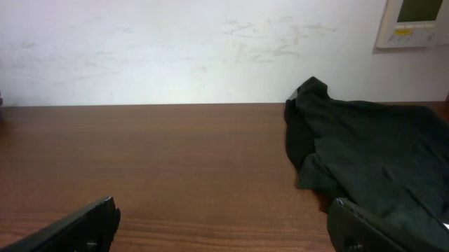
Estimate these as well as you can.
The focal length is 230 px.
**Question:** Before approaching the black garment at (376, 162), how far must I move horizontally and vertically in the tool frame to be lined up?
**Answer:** Right by 0.228 meters, down by 0.118 meters

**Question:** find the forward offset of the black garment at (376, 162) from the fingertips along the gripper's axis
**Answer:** ~0.214 meters

